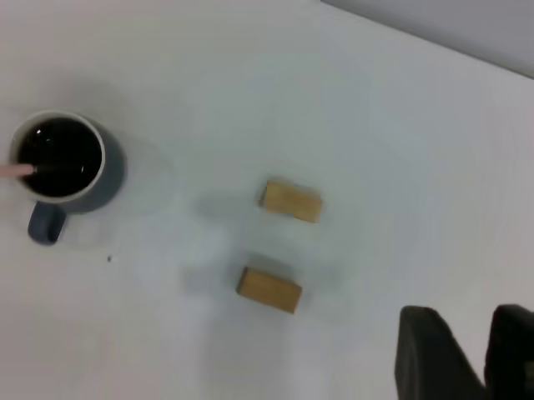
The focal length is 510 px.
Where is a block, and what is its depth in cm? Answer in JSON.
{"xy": [260, 287], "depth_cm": 50.9}
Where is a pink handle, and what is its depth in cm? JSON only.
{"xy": [12, 170], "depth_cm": 42.3}
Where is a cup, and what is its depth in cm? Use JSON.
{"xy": [78, 158], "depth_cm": 48.0}
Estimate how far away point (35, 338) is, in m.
0.50
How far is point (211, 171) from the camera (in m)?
0.54
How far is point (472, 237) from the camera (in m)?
0.58
